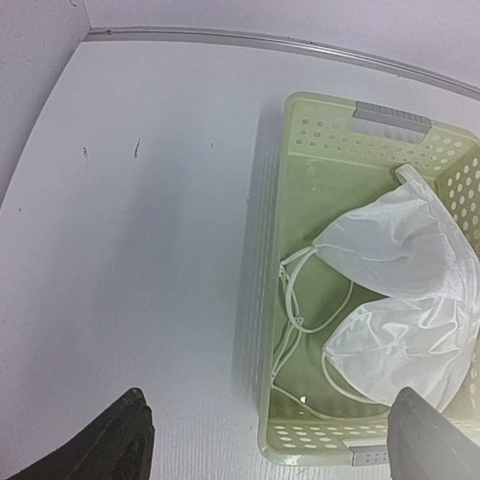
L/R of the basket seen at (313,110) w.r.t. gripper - Right.
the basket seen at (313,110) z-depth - 294 millimeters.
